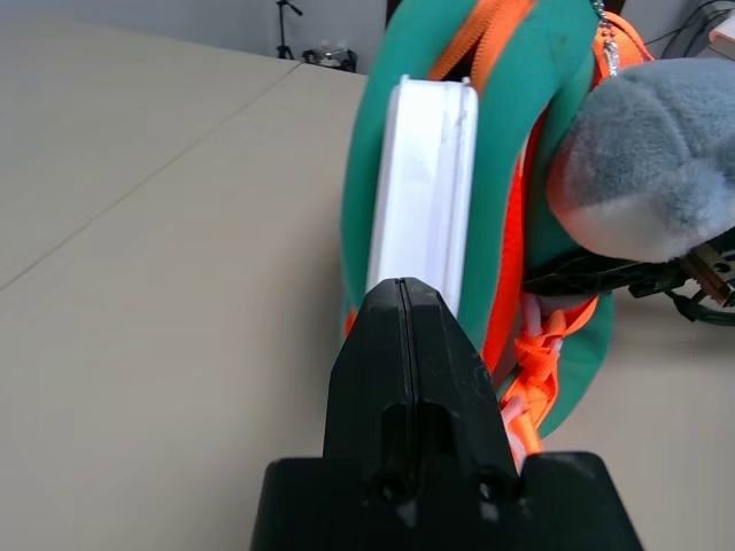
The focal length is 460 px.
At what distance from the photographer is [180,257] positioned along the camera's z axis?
39.4 centimetres

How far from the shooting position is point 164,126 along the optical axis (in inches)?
22.21

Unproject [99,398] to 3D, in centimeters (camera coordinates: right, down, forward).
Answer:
(-17.2, 7.8, 29.0)

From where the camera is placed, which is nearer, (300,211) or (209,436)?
(209,436)

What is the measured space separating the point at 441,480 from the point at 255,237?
1.264 feet

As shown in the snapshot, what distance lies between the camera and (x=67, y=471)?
256mm

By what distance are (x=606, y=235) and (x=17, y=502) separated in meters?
0.31

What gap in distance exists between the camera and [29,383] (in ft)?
0.96

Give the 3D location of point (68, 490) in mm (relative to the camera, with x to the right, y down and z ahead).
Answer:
(-165, 118, 249)

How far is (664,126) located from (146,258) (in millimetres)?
377

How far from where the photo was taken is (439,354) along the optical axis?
0.09 metres

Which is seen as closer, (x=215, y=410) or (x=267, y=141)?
(x=215, y=410)

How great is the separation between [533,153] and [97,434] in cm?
28.9

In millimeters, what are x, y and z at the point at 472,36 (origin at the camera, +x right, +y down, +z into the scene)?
(41, -93, 174)

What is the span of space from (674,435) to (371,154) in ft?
0.98

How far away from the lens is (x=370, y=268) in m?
0.14

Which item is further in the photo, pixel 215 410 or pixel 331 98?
pixel 331 98

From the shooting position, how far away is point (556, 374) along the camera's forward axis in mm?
249

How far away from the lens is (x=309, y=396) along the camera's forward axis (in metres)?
0.31

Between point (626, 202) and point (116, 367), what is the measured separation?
31.4cm

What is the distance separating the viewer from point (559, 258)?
0.23 meters

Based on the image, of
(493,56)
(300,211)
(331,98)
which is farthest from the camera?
(331,98)

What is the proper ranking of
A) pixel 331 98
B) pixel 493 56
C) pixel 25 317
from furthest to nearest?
pixel 331 98 → pixel 25 317 → pixel 493 56
